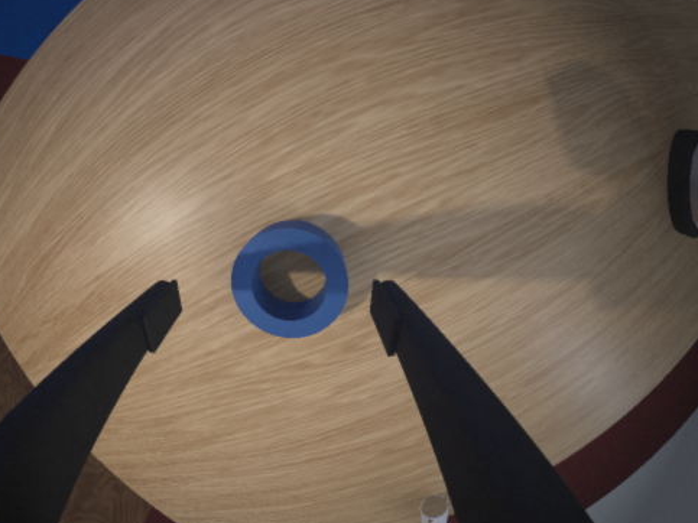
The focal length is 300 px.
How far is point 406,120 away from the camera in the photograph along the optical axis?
0.12m

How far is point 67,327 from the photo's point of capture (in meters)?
0.14

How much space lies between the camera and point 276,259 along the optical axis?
0.459 feet

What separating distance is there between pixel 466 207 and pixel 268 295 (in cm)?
10.4

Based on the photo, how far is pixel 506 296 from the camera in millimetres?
155

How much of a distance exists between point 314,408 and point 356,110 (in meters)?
0.16

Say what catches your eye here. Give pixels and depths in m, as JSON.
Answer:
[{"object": "battery", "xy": [434, 513], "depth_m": 0.196}]

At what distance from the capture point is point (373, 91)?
120 millimetres

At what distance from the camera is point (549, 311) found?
0.531 ft

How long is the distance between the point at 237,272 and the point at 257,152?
5.4 cm

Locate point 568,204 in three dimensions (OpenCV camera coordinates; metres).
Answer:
(0.127, -0.032, 0.142)

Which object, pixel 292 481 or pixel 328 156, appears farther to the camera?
pixel 292 481

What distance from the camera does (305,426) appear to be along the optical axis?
6.87 inches

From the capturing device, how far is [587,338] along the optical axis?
0.569 ft

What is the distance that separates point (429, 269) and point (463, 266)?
0.02 metres

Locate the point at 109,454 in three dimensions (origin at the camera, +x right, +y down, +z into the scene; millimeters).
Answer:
(-227, 193, 186)
